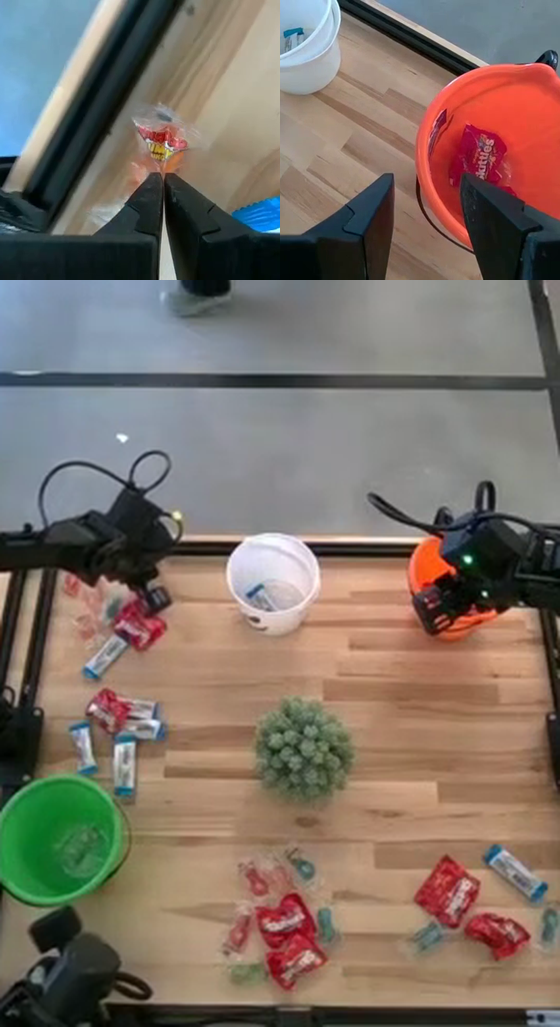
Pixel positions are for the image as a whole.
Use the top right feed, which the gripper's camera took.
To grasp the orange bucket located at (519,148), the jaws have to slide right.
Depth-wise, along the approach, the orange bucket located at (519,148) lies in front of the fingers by 19.5 centimetres.
